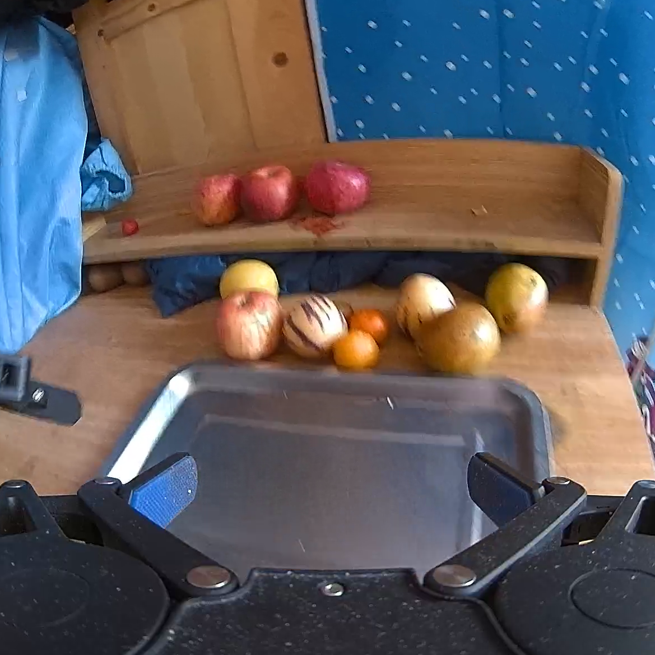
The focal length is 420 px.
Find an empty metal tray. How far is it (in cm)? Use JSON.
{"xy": [543, 417], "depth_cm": 25.3}
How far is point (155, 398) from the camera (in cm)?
32.8
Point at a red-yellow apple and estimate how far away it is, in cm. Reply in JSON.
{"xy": [249, 325], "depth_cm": 34.2}
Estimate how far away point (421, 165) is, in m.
0.418
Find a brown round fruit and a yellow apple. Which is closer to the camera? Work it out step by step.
Brown round fruit: pixel (459, 339), depth ~ 29.0 cm
Yellow apple: pixel (249, 277), depth ~ 40.1 cm
Depths: 29.0 < 40.1
Closer to the camera: brown round fruit
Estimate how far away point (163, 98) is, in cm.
45.3
